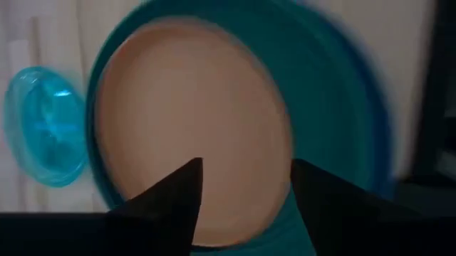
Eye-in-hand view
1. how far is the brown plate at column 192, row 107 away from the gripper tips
12 cm
